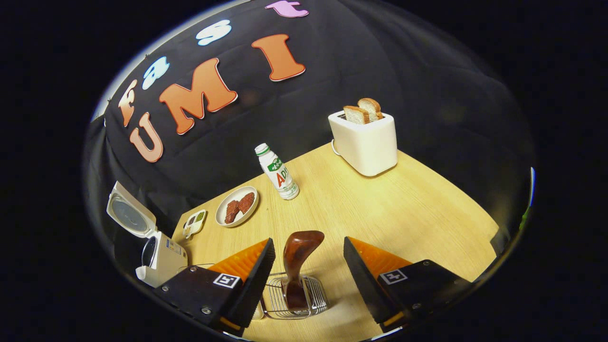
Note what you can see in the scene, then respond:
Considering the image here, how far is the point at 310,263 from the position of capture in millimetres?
257

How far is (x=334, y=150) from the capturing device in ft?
1.96

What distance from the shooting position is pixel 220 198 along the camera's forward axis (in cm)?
68.4

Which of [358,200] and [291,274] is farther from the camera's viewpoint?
[358,200]

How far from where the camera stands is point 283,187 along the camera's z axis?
1.403 ft

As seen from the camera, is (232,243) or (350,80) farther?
(350,80)

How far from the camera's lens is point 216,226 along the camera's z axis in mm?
491

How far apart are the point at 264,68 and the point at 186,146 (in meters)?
0.57

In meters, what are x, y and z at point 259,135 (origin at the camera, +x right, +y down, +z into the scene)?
(-0.210, -0.201, 0.656)

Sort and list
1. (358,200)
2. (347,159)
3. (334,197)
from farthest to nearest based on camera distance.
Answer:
1. (347,159)
2. (334,197)
3. (358,200)

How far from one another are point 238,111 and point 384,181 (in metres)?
0.63

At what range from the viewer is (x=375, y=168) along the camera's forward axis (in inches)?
14.27

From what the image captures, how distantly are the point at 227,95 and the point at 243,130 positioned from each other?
0.20 m

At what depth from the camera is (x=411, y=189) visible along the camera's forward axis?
0.30 m

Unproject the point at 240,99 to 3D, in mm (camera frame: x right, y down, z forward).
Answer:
(-278, -365, 537)

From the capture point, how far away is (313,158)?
2.042 feet

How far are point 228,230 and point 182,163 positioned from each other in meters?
0.54
